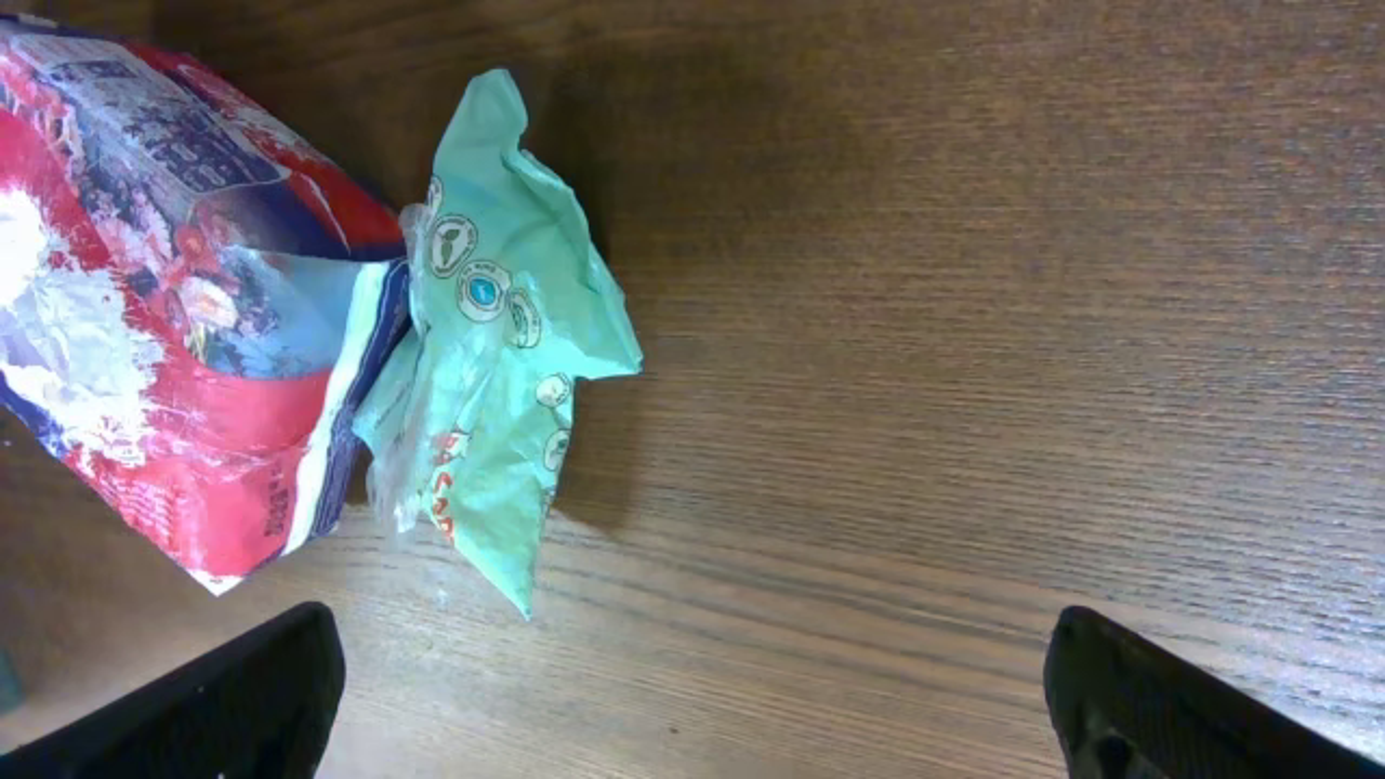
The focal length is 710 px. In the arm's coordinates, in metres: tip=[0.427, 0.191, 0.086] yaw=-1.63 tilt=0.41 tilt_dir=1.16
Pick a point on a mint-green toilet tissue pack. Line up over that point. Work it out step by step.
Mint-green toilet tissue pack: pixel (516, 301)
Spot straight below the gripper: (826, 430)
Gap right in the picture ≈ -0.057 m
Gap up in the picture ≈ 0.036 m
Picture right, in the arm's axes = (cos(yaw), sin(yaw)) = (cos(-1.63), sin(-1.63)) = (-0.059, -0.998)
Picture up, in the arm's axes = (-sin(yaw), cos(yaw)) = (0.998, -0.059)
Move = gap right · picture right + gap up · picture up = -0.057 · (-0.059, -0.998) + 0.036 · (0.998, -0.059) = (0.039, 0.055) m
Goal = tip + move = (0.427, 0.191) + (0.039, 0.055) = (0.466, 0.246) m
Distance to move = √(0.039² + 0.055²) = 0.067 m
Lined up to begin with (within 0.02 m)? 0.067 ≥ 0.02, so no
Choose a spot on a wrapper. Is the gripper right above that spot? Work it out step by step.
Wrapper: pixel (204, 273)
Spot straight below the gripper: (826, 430)
Gap right in the picture ≈ -0.139 m
Gap up in the picture ≈ 0.039 m
Picture right, in the arm's axes = (cos(yaw), sin(yaw)) = (cos(-1.63), sin(-1.63)) = (-0.059, -0.998)
Picture up, in the arm's axes = (-sin(yaw), cos(yaw)) = (0.998, -0.059)
Move = gap right · picture right + gap up · picture up = -0.139 · (-0.059, -0.998) + 0.039 · (0.998, -0.059) = (0.047, 0.136) m
Goal = tip + move = (0.427, 0.191) + (0.047, 0.136) = (0.474, 0.327) m
Distance to move = √(0.047² + 0.136²) = 0.144 m
Lined up (within 0.02 m)? 0.144 ≥ 0.02, so no
